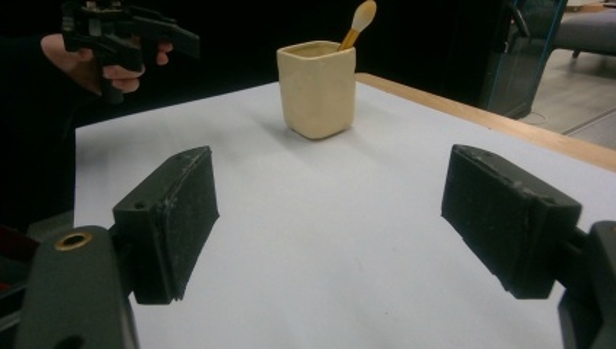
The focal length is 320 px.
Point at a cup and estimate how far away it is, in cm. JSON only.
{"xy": [315, 69], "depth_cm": 37.3}
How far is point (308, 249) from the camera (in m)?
0.268
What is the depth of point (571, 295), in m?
0.071
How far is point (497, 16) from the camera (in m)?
1.315
